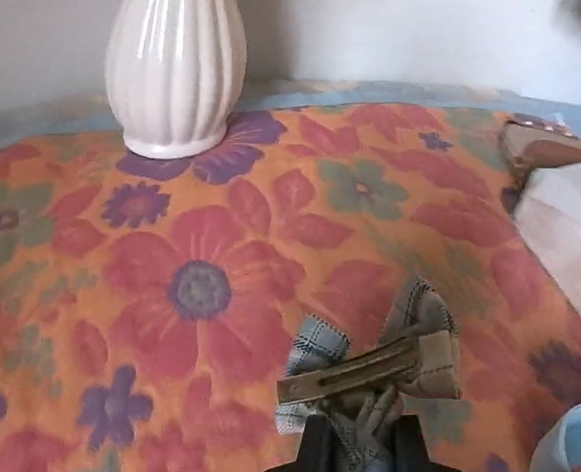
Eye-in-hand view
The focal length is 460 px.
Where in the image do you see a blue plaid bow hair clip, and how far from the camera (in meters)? 377,361, 0.12 m
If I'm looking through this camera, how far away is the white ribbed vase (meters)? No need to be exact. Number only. 0.24
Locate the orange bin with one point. not visible
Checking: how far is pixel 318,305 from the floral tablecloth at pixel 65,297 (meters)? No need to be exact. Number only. 0.12
